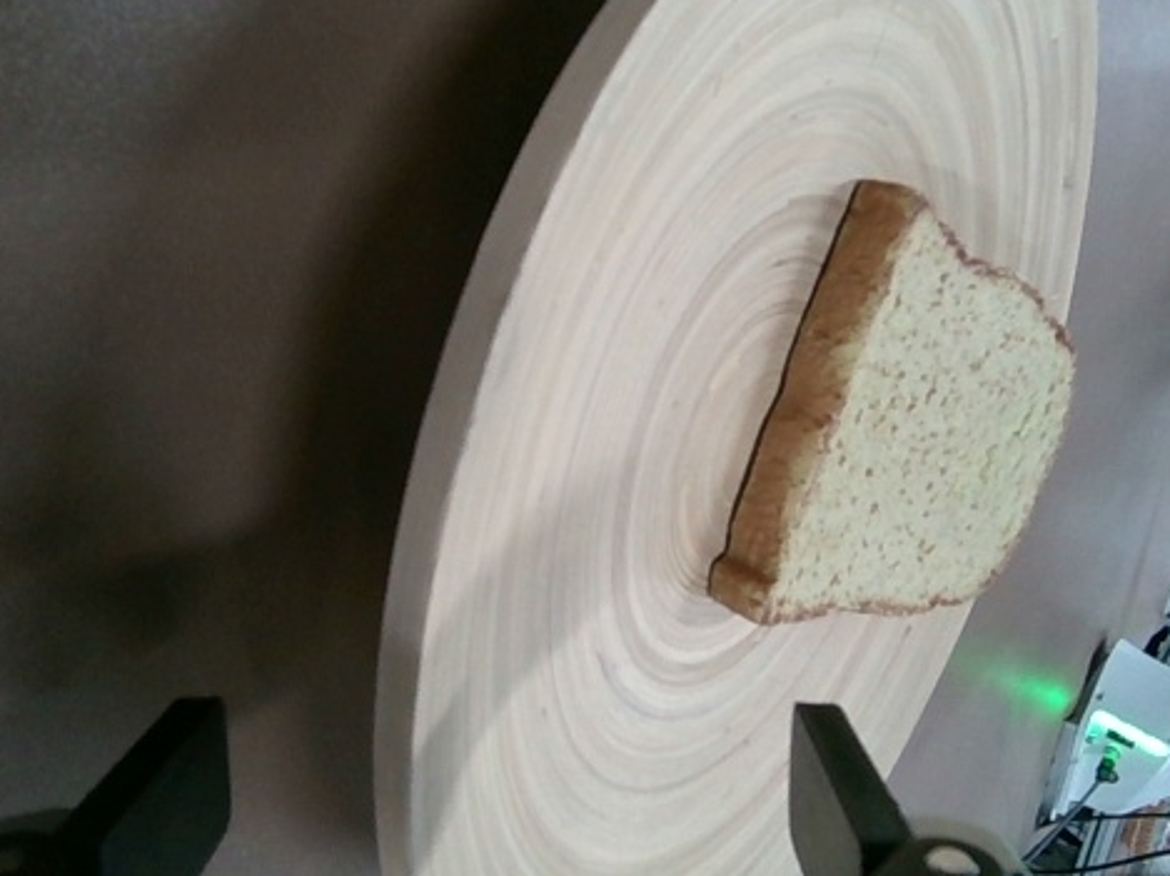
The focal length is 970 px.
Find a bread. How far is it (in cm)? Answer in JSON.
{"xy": [914, 428], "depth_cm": 27.8}
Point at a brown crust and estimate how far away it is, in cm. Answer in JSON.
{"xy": [851, 285], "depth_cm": 25.0}
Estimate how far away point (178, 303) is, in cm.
13.7
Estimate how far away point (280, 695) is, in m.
0.172
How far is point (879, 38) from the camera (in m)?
0.223
